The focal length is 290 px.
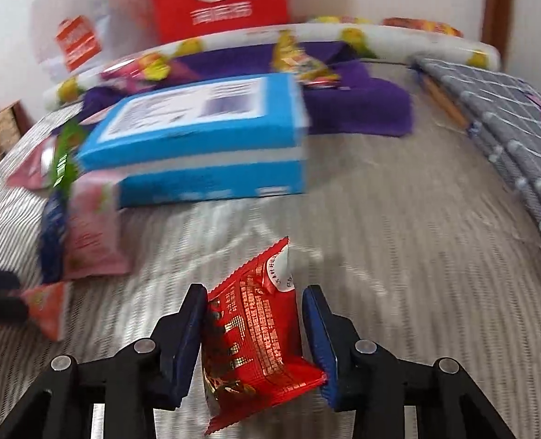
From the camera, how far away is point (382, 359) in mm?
71

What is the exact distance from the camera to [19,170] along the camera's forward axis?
0.182 metres

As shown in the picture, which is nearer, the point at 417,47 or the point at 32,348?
the point at 32,348

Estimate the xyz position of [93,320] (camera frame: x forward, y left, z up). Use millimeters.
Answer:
(140, 105, -61)

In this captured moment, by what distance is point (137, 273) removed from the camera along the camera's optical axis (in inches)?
6.33

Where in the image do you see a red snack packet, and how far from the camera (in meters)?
[257,340], 0.088 meters

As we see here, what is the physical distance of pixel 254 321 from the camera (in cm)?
9.3

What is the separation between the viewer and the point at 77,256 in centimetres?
15.2

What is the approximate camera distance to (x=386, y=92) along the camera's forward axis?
230 mm

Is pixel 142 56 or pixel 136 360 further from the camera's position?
pixel 142 56

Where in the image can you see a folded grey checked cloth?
[528,145]

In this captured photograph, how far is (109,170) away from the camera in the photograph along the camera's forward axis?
175 mm

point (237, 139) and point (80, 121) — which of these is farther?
point (80, 121)

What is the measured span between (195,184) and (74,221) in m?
0.086

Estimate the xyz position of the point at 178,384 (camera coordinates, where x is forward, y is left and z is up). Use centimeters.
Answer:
(6.6, 2.4, -4.5)

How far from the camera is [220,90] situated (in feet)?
0.620

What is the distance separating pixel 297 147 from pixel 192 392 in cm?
14.4

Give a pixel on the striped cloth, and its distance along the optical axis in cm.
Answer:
[412, 275], 14.5 cm

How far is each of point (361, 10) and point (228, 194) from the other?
526 mm

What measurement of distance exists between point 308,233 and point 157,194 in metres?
0.109
